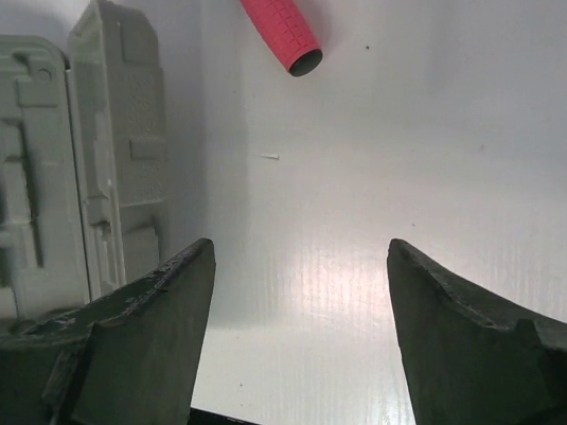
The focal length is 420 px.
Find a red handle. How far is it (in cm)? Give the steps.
Pixel: (277, 18)
Edges: (259, 30), (295, 7)
Apparent size = √((295 - 259)² + (30 - 7)²) = 43 px
True size ≈ 2.0 cm
Distance = focal length · true size / apparent size = 420 · 2.0 / 43 = 19.5 cm
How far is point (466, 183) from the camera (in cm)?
19.7
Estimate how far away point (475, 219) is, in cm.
19.9
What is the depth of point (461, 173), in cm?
19.7
